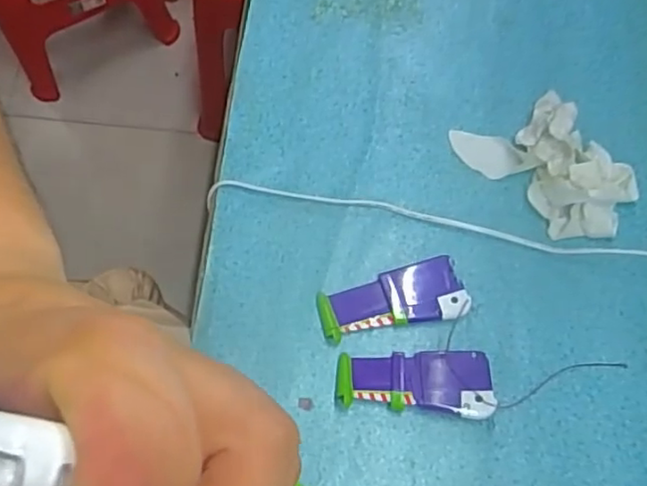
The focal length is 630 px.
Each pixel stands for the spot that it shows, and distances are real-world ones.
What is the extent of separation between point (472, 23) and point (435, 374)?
1.118 feet

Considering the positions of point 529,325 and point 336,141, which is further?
point 336,141

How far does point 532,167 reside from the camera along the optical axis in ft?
1.794

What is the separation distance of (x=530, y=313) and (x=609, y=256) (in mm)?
83

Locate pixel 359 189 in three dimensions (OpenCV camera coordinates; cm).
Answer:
(3.2, -4.7, 56.0)

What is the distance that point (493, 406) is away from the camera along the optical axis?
1.548 feet

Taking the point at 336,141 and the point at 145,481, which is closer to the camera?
the point at 145,481

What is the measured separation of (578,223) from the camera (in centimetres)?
53.3

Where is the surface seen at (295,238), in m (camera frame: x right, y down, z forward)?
(-0.024, -0.004, 0.547)

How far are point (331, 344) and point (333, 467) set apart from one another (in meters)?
0.095

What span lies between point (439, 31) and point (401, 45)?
1.53 inches

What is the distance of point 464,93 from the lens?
59.0 cm

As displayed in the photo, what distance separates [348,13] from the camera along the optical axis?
625mm

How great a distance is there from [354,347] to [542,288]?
0.540 ft

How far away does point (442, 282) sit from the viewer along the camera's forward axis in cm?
51.9

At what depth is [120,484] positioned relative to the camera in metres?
0.085

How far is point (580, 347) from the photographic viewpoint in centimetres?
51.1

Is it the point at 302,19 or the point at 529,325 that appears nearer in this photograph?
the point at 529,325

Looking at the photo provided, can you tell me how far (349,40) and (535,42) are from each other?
17.8 centimetres

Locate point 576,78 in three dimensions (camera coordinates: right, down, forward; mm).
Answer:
(235, -153, 594)

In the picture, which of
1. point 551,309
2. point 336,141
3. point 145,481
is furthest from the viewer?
point 336,141

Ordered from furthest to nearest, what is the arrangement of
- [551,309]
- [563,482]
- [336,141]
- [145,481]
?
[336,141] → [551,309] → [563,482] → [145,481]

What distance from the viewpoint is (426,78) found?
60.1 centimetres
